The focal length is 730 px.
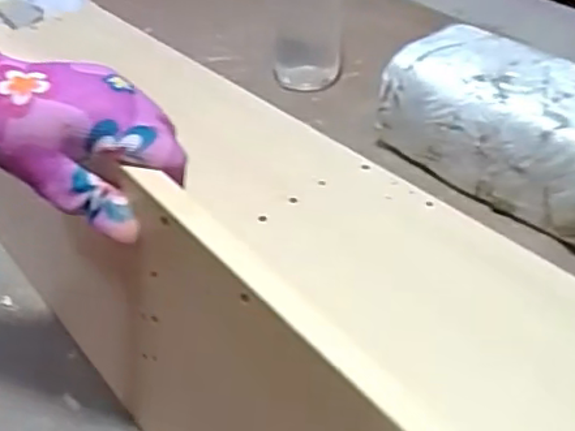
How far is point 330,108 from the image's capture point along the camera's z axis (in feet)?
2.61

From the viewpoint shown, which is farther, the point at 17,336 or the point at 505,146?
the point at 505,146

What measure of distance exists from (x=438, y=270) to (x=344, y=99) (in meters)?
0.33

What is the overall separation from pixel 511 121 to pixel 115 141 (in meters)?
0.36

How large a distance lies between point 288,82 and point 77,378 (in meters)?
0.44

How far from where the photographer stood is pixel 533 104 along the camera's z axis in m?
0.60

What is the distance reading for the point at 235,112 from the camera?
672 mm

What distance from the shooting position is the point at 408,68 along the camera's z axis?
0.65m

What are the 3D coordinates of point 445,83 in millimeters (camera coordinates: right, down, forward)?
(134, -112, 629)

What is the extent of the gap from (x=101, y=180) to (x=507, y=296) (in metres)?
0.28

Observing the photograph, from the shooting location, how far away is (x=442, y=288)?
51.3 cm

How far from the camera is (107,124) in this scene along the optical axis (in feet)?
1.17

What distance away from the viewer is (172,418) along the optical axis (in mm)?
434

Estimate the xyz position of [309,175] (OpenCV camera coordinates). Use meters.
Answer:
(0.018, -0.033, 0.593)

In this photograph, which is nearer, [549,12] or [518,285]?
[518,285]

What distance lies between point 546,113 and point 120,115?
1.215ft

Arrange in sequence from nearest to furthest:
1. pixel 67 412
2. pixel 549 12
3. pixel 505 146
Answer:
pixel 67 412 < pixel 505 146 < pixel 549 12

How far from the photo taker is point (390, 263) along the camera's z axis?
1.747 feet

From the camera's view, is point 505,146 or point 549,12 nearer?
point 505,146

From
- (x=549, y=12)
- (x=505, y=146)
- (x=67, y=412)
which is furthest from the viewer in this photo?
(x=549, y=12)

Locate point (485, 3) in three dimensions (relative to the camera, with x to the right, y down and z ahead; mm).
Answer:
(271, -292, 1016)

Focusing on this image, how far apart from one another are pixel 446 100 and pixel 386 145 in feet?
0.38

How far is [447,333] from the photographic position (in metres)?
0.48
